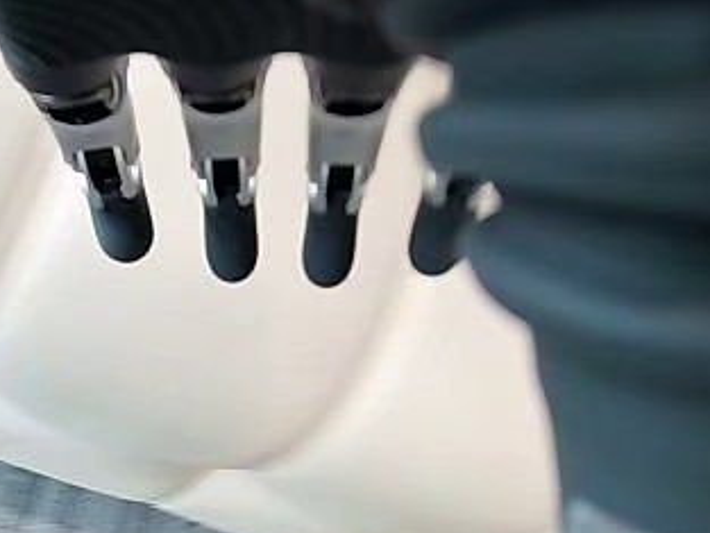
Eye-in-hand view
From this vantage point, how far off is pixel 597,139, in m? Close to 0.05 m.
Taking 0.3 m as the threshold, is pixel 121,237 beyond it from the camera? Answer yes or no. no
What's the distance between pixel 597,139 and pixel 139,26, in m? I get 0.06 m.
